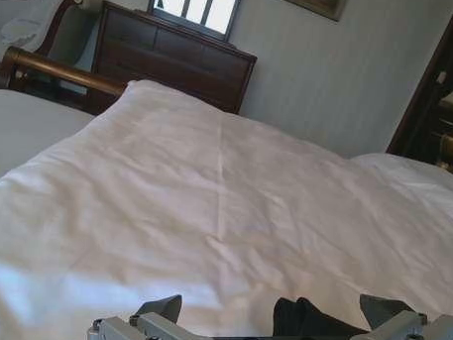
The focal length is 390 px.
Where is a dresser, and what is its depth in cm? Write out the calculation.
Position in the image: (140, 47)
Opposite edges: (98, 37), (248, 81)
Apparent size = √((248 − 98)² + (81 − 37)²) = 156 px
Actual size ≈ 113.3 cm
Distance = focal length × actual size / apparent size = 390 × 113.3 / 156 = 283.2 cm
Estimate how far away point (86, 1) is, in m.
2.526
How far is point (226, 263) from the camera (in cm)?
46.3
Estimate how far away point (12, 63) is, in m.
1.488
